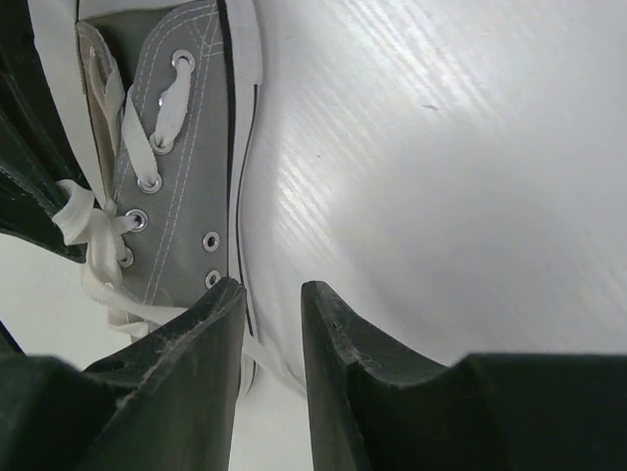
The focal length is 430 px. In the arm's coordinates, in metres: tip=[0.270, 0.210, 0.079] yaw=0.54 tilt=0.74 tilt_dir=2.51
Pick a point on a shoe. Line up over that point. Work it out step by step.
Shoe: pixel (171, 129)
Spot straight below the gripper: (319, 248)
Gap right in the image ~ -0.049 m
Gap up in the image ~ 0.055 m
Image right, in the arm's axes = (cos(yaw), sin(yaw)) = (cos(0.54), sin(0.54)) = (0.858, 0.514)
Image up, in the arm's axes = (-sin(yaw), cos(yaw)) = (-0.514, 0.858)
Move = gap right * image right + gap up * image up = -0.049 * (0.858, 0.514) + 0.055 * (-0.514, 0.858) = (-0.070, 0.022) m
Goal = tip + move = (0.270, 0.210) + (-0.070, 0.022) = (0.200, 0.232) m
Length of the move = sqrt((-0.070)**2 + 0.022**2) = 0.073 m
Lined up already (within 0.02 m)? 0.073 >= 0.02, so no
